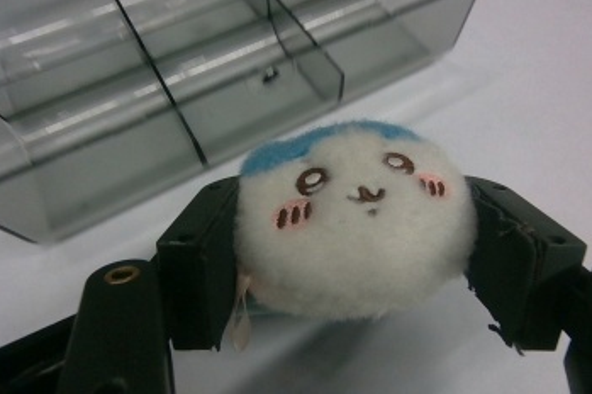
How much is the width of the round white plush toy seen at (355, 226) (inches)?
Approx. 2 in.

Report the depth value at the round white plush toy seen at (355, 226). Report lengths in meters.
Approx. 0.07 m.

